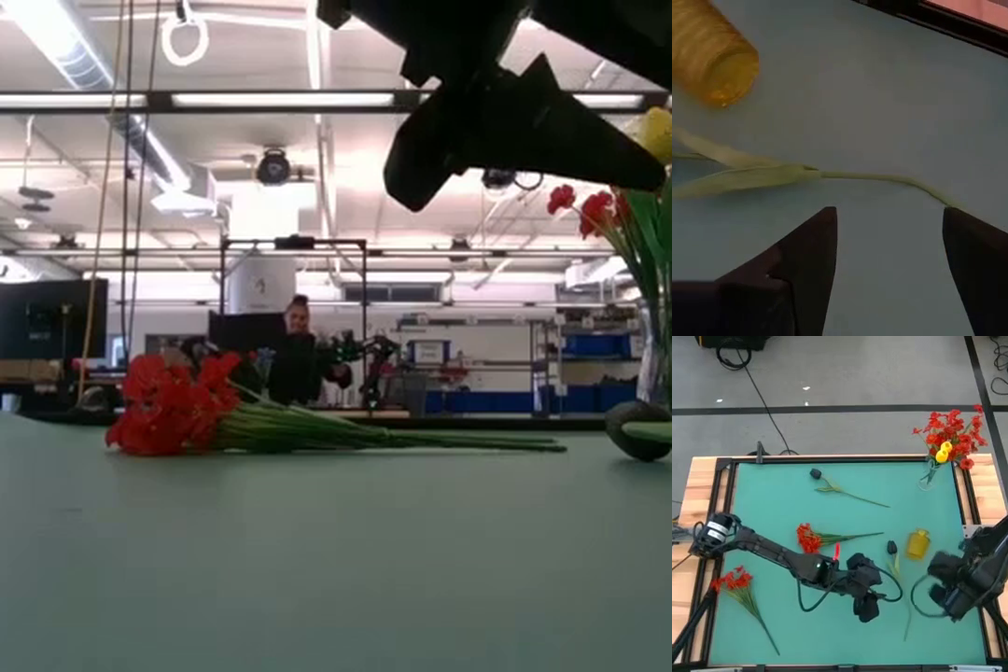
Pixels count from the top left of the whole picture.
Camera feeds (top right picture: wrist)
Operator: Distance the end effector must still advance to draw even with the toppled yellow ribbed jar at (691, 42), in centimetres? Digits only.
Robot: 14.1
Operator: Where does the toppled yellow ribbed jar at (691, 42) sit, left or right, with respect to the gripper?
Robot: left
